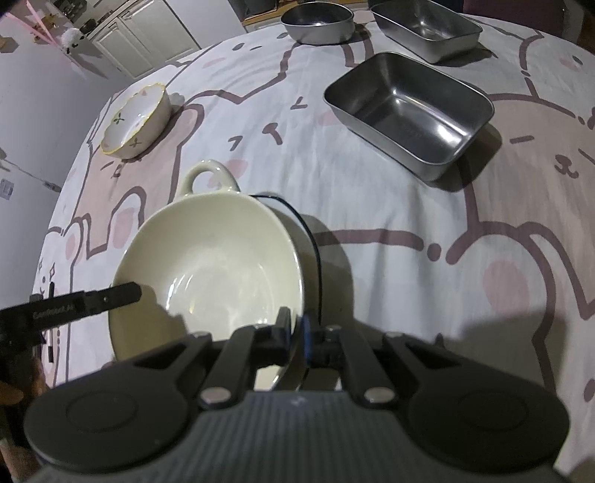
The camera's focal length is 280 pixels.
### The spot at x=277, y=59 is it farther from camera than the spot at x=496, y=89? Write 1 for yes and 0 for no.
1

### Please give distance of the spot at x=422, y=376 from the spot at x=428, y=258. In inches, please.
6.1 inches

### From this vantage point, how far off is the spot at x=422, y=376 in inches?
2.4 inches

